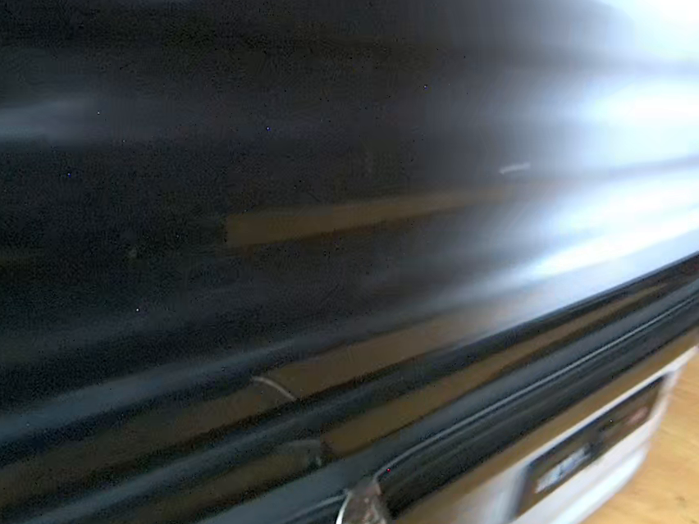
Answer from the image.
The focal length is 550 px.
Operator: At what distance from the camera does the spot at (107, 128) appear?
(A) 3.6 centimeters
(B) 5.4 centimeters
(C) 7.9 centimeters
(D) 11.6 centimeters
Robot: C
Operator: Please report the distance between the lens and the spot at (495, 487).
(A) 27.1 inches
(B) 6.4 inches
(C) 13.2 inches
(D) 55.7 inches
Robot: B
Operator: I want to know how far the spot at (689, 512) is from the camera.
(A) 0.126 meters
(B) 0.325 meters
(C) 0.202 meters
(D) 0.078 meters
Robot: B
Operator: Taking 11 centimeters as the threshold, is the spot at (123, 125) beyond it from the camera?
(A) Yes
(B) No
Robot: B
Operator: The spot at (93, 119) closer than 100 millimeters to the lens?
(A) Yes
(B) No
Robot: A
